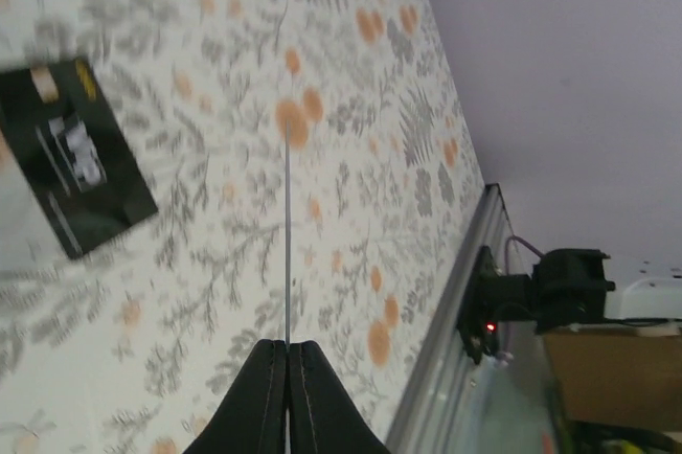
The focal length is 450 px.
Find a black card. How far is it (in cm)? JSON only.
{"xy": [45, 100], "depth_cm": 19.5}
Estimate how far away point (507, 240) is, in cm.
84.6
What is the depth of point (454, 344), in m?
0.54
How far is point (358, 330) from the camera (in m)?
0.37
